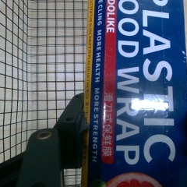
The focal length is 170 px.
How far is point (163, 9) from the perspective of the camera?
8.5 centimetres

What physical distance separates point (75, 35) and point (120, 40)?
0.601 feet

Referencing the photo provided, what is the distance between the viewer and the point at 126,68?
0.259ft

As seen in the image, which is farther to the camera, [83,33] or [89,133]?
[83,33]

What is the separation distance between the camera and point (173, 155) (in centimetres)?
7.2

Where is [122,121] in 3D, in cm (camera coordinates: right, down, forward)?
(1.3, 1.3, 7.5)

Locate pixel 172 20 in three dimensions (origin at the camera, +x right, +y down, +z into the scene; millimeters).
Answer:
(41, -38, 84)

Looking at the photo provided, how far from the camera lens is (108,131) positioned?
74 mm

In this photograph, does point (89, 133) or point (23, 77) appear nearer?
point (89, 133)

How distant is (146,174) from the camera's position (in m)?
0.070

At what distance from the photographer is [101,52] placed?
8.1cm

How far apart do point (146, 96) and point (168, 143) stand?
24 millimetres

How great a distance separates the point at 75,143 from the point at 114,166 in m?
0.019

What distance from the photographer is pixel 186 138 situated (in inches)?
2.89

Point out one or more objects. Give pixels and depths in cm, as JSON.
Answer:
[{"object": "blue plastic wrap box", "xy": [143, 78], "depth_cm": 7.8}]

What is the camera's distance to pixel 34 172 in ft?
0.168

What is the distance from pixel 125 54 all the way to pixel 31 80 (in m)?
0.197
